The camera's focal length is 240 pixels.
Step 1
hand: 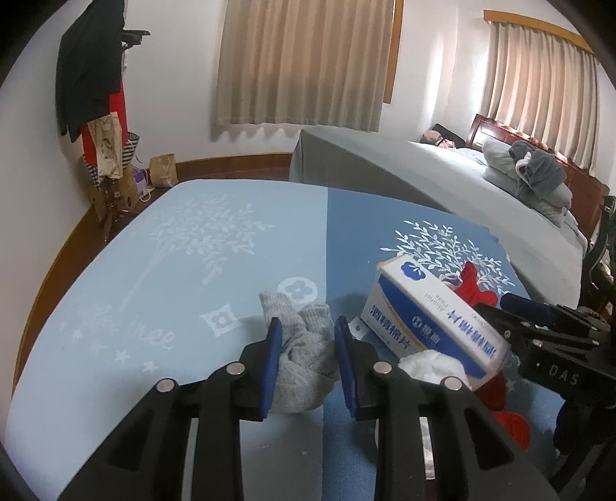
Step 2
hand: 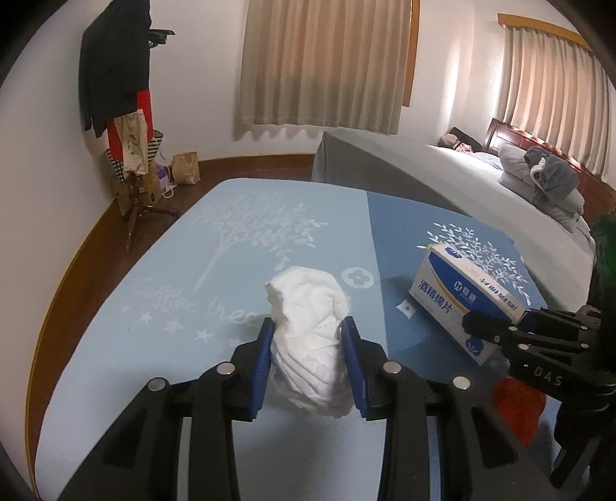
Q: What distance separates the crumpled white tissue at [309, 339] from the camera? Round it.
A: About 10 centimetres.
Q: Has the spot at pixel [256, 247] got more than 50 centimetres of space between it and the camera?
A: No.
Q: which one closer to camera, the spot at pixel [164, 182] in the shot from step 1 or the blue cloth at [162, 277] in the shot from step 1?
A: The blue cloth at [162, 277] in the shot from step 1.
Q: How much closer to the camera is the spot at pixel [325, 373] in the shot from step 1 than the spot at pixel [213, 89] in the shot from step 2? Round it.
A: 123 centimetres.
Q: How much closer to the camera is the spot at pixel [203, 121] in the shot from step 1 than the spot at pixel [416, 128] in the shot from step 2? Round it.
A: 62 centimetres.
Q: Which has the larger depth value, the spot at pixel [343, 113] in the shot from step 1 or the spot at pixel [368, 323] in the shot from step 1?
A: The spot at pixel [343, 113] in the shot from step 1.
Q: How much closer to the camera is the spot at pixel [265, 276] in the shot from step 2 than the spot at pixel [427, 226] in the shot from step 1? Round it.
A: 9 centimetres.
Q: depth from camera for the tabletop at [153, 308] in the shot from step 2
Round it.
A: About 18 centimetres.
